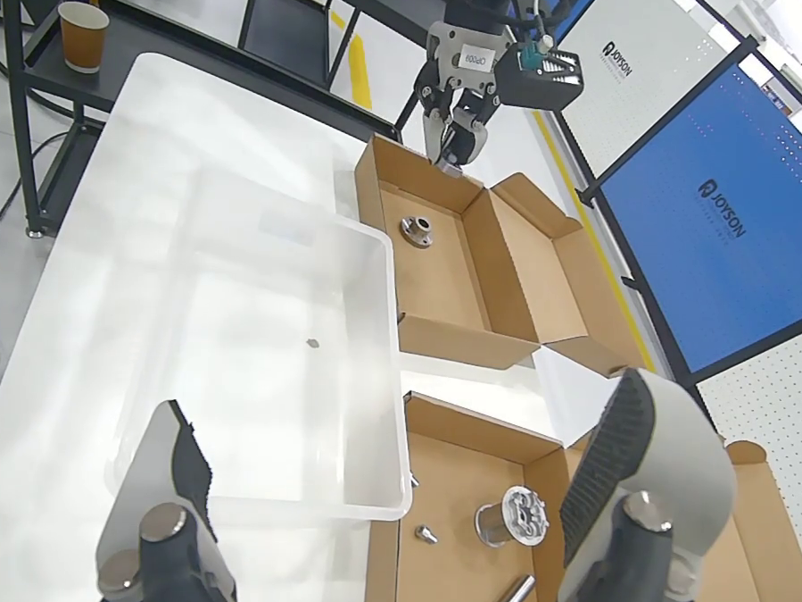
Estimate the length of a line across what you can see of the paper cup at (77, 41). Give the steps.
Real size: about 10.1 cm
Opposite edges: (72, 68), (85, 4)
Apparent size = sqrt((85 - 72)^2 + (68 - 4)^2) = 65 px
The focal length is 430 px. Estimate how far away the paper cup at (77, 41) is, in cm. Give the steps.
Depth = focal length * real size / apparent size = 430 * 10.1 / 65 = 66.8 cm
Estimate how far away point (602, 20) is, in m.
2.650
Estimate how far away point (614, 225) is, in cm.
247.3
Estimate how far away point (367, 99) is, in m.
1.643
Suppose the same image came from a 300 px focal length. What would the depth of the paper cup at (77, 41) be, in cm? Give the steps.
Depth = focal length * real size / apparent size = 300 * 10.1 / 65 = 46.6 cm
